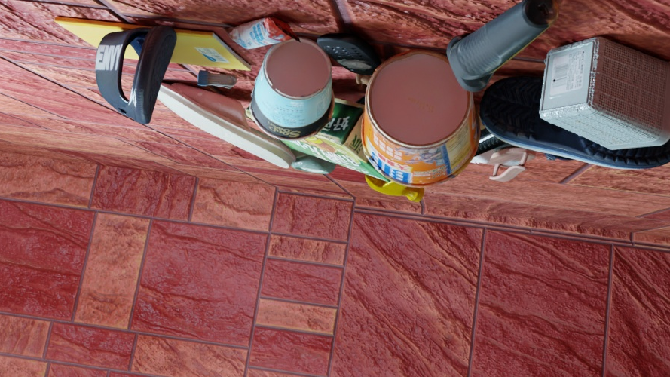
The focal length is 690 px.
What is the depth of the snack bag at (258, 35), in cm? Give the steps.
Endpoints: (231, 40), (289, 26)
Physical span ≈ 6.6 cm
Apparent span = √((289 - 231)² + (40 - 26)²) = 60 px
Distance = focal length · physical span / apparent span = 690 · 6.6 / 60 = 75.9 cm
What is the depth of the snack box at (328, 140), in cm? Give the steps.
Endpoints: (282, 141), (387, 178)
Physical span ≈ 16.0 cm
Apparent span = √((387 - 282)² + (178 - 141)²) = 111 px
Distance = focal length · physical span / apparent span = 690 · 16.0 / 111 = 99.5 cm
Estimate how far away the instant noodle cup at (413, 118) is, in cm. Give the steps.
Endpoints: (420, 50), (420, 186)
Physical span ≈ 16.1 cm
Apparent span = 186 - 50 = 136 px
Distance = focal length · physical span / apparent span = 690 · 16.1 / 136 = 81.7 cm
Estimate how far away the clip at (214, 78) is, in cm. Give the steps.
Endpoints: (197, 77), (236, 82)
Physical span ≈ 5.9 cm
Apparent span = √((236 - 197)² + (82 - 77)²) = 39 px
Distance = focal length · physical span / apparent span = 690 · 5.9 / 39 = 104.4 cm
